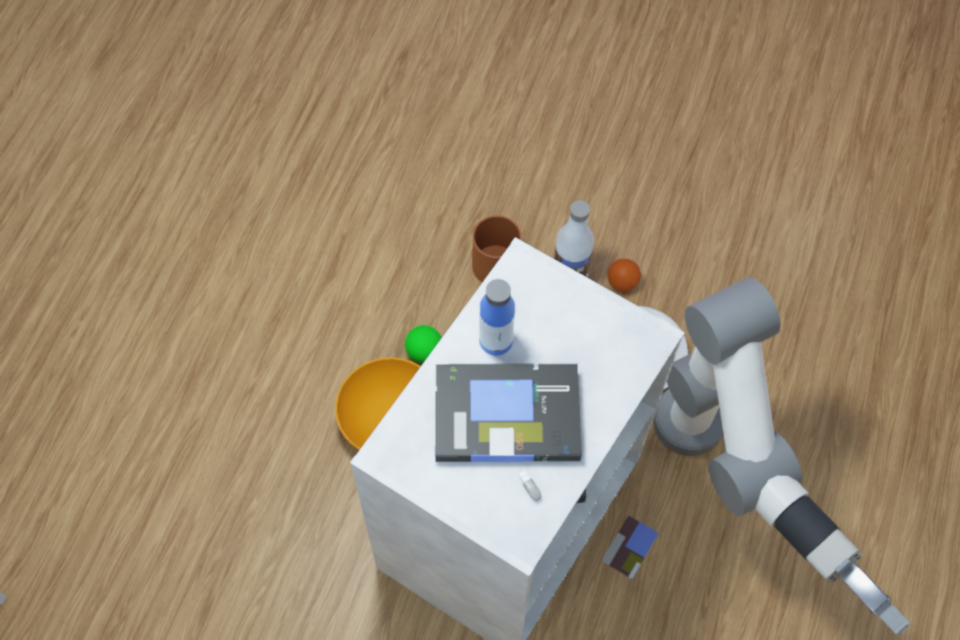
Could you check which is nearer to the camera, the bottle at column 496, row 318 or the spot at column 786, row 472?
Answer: the bottle at column 496, row 318
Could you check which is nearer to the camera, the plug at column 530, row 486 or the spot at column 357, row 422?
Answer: the plug at column 530, row 486
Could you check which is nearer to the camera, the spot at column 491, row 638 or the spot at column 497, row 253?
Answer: the spot at column 491, row 638
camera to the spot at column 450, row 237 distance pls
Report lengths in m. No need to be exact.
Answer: 2.2 meters
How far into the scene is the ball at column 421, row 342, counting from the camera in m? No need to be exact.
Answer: 2.0 meters
